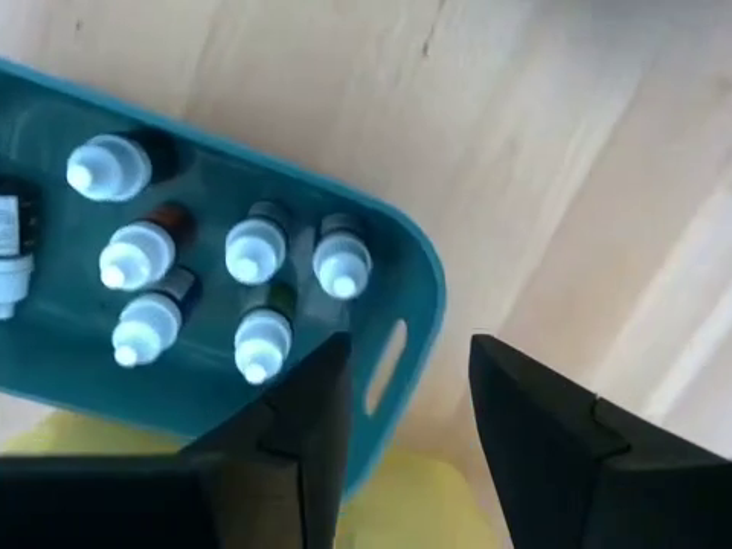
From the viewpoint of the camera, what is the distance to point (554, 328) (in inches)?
8.05

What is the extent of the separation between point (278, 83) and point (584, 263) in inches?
5.25

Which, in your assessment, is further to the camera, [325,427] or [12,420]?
[12,420]

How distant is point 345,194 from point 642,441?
0.08 meters

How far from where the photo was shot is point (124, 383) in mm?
170

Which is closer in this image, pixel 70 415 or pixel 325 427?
pixel 325 427

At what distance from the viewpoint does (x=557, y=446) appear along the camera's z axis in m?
0.07

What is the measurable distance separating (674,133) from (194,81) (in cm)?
17.1

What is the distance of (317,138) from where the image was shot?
172mm

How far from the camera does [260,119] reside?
16.9 centimetres

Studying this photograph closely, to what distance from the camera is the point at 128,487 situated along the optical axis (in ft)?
0.11

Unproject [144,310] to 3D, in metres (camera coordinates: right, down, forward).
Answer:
(-0.067, 0.011, 0.149)

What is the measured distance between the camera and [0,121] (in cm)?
15.8

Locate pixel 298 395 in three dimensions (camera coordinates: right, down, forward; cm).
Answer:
(-1.0, 1.8, 7.4)

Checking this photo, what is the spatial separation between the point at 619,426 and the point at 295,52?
0.14m

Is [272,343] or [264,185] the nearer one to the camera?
[272,343]

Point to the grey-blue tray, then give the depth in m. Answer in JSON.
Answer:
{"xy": [421, 298], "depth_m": 0.139}

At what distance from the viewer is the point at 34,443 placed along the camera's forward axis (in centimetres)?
15.8
